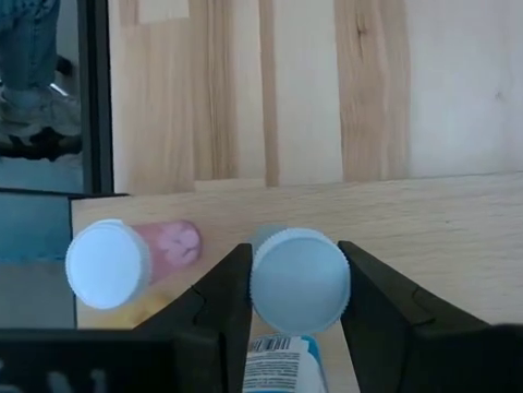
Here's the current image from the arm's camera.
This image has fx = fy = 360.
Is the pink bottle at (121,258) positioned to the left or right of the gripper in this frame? Left
